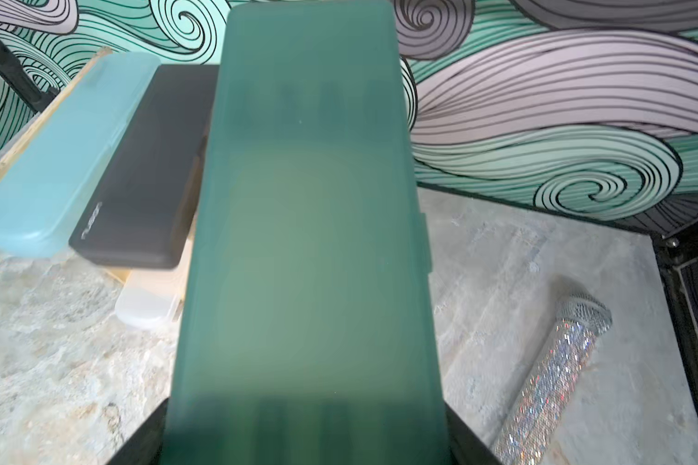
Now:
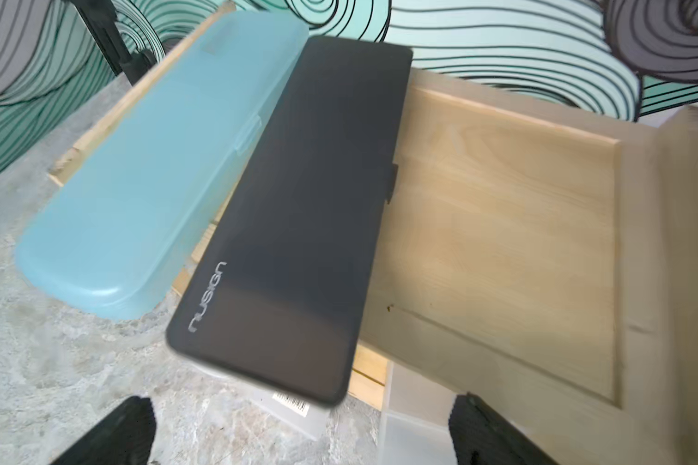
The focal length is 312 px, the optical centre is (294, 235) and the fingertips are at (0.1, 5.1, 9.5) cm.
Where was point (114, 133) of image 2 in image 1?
[28, 148]
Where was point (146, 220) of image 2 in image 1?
[53, 194]
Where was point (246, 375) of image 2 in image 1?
[116, 254]
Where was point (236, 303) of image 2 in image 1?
[109, 222]
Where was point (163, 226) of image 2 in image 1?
[66, 193]
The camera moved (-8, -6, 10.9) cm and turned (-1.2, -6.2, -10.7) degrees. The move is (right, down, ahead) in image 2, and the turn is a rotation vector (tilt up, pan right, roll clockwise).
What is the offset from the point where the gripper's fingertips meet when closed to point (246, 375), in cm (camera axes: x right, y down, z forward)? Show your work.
In image 1: (116, 254)
Lens distortion: small
Without the rotation = (116, 254) rotated by (1.2, 6.2, 10.7) degrees = (158, 218)
Disparity in y = 218 - 375 = -157 px
Pixels from centre = 218 - 235 = -17 px
Depth = (focal length * move down - pixels from centre * move ahead) / disparity = (312 * (-6) - (-17) * 10.9) / (-157) = (-1872 - (-185.3)) / (-157) = -1686.7 / (-157) = 10.7 cm
Right of the camera: about -1.6 cm
Down from the camera: about 4.5 cm
From the fingertips = (right, down, depth) - fingertips = (-1.6, 4.5, 10.7) - (0.1, 5.1, 9.5) = (-1.7, -0.6, 1.2) cm
Would closing now pinch that exact spot? maybe
